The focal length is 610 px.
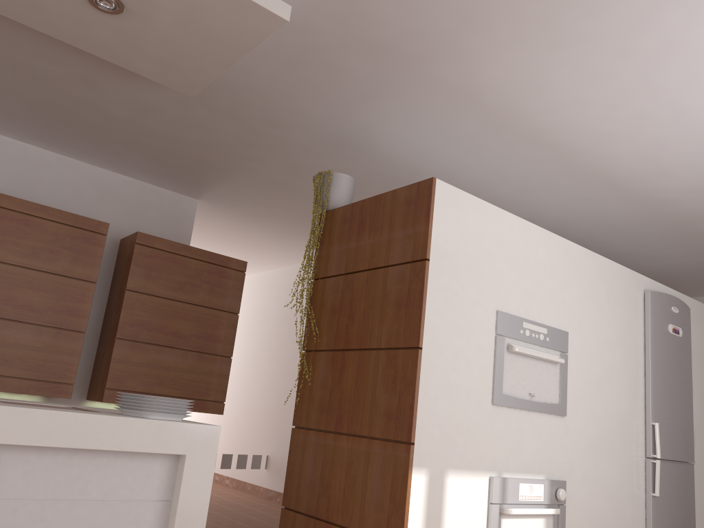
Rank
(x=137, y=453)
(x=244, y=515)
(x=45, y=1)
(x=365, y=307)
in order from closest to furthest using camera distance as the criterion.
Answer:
(x=137, y=453), (x=45, y=1), (x=365, y=307), (x=244, y=515)

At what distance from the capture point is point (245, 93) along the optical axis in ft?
10.8

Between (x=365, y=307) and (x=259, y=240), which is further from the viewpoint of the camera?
(x=259, y=240)

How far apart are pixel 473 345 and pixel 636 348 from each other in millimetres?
1574

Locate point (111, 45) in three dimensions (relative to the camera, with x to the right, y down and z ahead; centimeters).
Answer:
(-107, -98, 272)

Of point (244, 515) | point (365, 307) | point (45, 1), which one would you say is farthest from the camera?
point (244, 515)

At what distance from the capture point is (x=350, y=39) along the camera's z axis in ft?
8.91

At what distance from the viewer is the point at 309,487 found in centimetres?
299

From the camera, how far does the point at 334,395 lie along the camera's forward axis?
302 cm

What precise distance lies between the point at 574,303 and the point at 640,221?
1402mm

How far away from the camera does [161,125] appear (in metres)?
3.78

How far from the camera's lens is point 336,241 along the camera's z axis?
3327mm

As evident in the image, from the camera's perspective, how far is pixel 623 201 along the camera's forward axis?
4125 millimetres

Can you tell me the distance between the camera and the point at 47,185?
436 cm

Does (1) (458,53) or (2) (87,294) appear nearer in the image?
(1) (458,53)

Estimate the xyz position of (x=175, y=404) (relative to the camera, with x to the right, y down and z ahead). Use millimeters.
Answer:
(-590, 471, 2041)

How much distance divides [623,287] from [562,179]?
78 cm

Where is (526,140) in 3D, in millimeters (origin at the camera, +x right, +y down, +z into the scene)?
(985, -697, 3445)

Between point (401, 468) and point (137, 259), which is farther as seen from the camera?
point (137, 259)

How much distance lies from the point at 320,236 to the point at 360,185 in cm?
111

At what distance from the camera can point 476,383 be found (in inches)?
112

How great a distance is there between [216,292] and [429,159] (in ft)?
6.43

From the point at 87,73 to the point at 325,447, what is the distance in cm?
232
